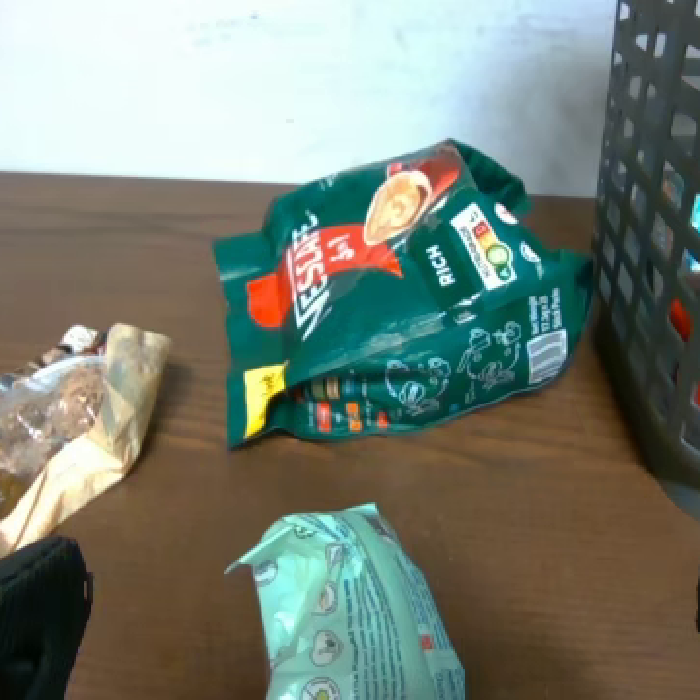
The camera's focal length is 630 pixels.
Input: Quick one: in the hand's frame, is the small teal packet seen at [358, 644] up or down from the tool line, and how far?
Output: 10.1 centimetres down
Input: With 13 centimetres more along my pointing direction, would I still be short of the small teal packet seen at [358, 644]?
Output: no
